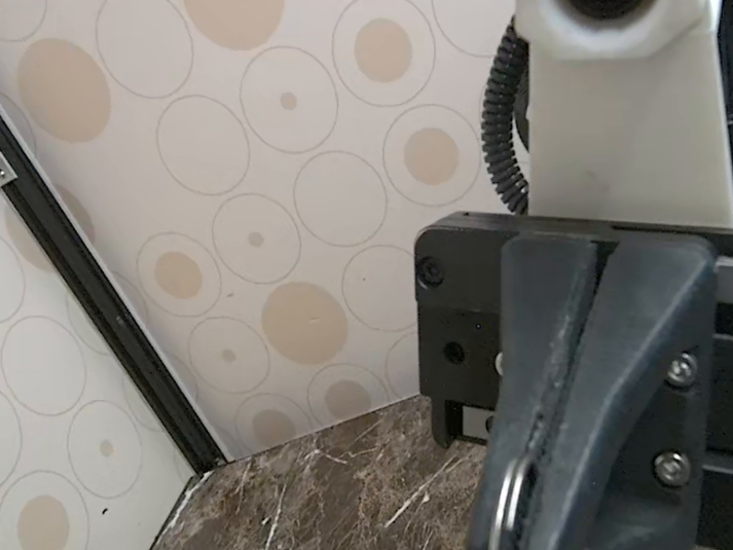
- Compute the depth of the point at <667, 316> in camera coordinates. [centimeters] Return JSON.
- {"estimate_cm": 12.7}
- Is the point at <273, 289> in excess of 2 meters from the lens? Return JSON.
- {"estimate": false}
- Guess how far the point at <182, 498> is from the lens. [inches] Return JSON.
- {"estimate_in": 33.8}
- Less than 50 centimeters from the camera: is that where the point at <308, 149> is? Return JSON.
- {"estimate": false}
